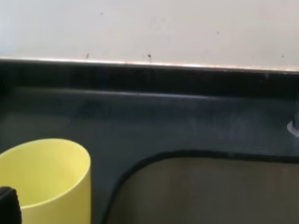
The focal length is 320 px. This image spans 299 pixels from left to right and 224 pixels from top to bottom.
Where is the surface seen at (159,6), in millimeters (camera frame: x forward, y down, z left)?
(463, -153, -15)

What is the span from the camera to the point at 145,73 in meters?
0.503

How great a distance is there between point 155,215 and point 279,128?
0.643ft

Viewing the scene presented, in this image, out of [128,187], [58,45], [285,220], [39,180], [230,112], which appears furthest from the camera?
[58,45]

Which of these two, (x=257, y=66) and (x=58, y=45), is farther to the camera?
(x=58, y=45)

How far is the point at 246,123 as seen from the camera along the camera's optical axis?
431 mm

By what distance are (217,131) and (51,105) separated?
0.249 meters

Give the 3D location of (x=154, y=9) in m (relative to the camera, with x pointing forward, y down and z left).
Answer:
(0.466, -0.150, -0.008)

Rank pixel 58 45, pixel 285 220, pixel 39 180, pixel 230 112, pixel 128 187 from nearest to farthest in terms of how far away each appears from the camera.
pixel 39 180 < pixel 128 187 < pixel 285 220 < pixel 230 112 < pixel 58 45

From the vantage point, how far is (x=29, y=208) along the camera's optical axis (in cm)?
21.2

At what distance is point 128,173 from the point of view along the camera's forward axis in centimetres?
35.8

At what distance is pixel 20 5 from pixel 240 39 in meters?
0.334

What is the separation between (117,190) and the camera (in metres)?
0.336

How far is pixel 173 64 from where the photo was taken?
498 mm

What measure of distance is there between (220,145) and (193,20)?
19.1cm

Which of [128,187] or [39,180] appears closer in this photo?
[39,180]

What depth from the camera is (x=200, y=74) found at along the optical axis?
0.488 m

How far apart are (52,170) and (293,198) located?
28.0 cm

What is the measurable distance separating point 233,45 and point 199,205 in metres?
0.235

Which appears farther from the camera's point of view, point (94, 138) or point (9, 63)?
point (9, 63)

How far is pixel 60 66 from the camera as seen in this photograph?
1.715 feet

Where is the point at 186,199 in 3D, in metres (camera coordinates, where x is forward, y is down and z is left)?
(0.402, 0.109, -0.046)

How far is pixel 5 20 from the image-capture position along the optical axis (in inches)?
20.27
